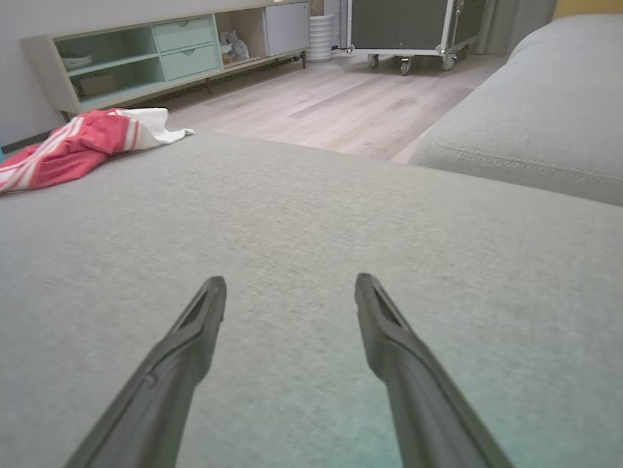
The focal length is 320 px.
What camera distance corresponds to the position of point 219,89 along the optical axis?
246.8 cm

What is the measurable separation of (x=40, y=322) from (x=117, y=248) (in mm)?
69

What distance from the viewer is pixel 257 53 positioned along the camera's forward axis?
252.6 cm

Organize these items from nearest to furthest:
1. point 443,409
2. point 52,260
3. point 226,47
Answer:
1. point 443,409
2. point 52,260
3. point 226,47

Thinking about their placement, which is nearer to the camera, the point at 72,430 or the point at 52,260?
the point at 72,430

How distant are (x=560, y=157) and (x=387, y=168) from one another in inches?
9.84

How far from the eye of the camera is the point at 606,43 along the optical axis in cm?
93.3

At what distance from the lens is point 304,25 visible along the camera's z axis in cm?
268.6

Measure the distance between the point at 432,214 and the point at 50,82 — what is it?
2.136 m

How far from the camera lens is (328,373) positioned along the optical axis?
0.453 feet

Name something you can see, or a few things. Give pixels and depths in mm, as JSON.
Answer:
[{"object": "garment", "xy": [65, 149], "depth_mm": 346}]

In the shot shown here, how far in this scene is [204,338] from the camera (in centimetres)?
8.2

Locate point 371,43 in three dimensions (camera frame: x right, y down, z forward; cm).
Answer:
(42.7, -136.8, 243.7)

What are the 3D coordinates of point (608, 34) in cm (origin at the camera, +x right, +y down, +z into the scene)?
(107.1, -72.1, 122.4)

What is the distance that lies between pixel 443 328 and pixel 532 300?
2.03 inches

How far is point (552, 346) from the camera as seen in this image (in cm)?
14.5

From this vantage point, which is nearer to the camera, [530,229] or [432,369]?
[432,369]

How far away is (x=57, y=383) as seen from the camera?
14.3 cm
